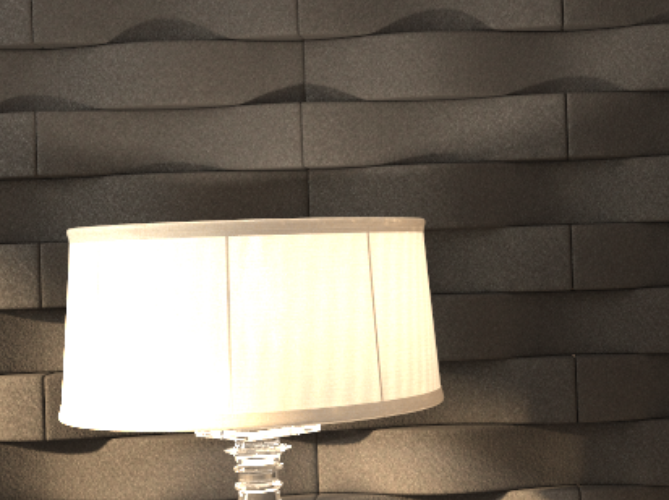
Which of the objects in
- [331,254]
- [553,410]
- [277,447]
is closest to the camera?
[331,254]

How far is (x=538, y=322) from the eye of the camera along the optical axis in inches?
84.7

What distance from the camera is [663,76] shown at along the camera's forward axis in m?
2.10

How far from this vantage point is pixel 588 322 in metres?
2.15

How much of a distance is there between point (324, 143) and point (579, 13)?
0.43m

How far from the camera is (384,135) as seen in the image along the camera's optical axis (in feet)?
7.12

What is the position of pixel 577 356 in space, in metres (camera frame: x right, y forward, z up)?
(0.37, 2.13, -0.16)

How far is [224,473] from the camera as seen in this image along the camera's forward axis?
7.17 ft

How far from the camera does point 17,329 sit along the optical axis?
88.8 inches

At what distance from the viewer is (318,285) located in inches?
62.7

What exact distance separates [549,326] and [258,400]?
0.72 meters

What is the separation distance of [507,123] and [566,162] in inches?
4.3

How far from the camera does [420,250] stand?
1.73m

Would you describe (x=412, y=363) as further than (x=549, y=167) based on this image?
No

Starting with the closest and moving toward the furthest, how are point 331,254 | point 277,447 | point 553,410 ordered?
1. point 331,254
2. point 277,447
3. point 553,410

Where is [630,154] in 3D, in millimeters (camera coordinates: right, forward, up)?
(447, 2116, 145)

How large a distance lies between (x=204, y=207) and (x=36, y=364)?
0.36m

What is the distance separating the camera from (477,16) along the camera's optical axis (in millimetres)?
2155

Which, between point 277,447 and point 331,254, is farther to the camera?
point 277,447

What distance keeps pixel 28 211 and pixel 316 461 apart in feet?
1.92

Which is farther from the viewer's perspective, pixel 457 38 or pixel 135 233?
pixel 457 38

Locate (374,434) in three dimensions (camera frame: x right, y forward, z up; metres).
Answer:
(0.06, 2.17, -0.28)

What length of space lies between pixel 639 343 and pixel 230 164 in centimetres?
68
